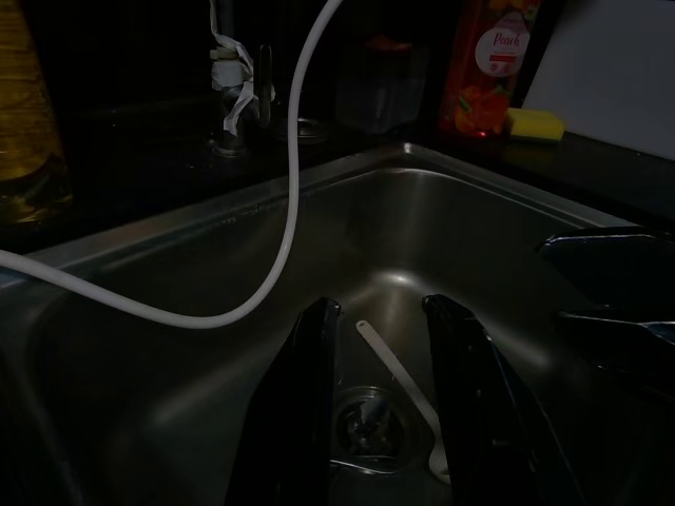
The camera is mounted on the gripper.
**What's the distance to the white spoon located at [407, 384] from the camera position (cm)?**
49.6 centimetres.

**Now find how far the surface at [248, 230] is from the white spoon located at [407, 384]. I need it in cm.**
25.4 centimetres.

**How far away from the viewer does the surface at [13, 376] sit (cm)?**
24.3 centimetres.

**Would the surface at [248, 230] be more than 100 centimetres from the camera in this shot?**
Nope.

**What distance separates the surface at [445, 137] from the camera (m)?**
0.595 metres.

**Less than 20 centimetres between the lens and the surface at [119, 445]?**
Nope.

